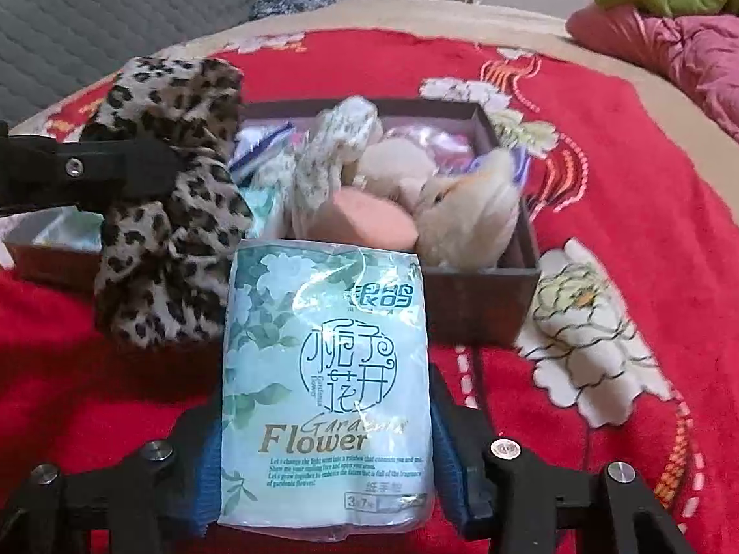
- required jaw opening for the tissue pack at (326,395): 51 millimetres
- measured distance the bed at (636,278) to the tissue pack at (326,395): 197 millimetres
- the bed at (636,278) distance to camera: 182 millimetres
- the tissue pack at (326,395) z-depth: 92 millimetres
